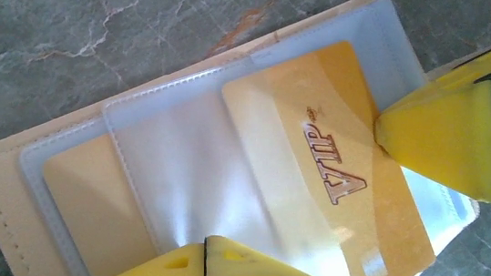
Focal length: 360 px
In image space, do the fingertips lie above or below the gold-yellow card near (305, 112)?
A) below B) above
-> A
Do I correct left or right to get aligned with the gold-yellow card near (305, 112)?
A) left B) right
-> B
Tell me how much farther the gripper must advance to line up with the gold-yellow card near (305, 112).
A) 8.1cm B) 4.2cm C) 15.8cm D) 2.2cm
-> B
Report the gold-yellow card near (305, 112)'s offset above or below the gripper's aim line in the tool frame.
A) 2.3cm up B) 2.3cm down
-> A
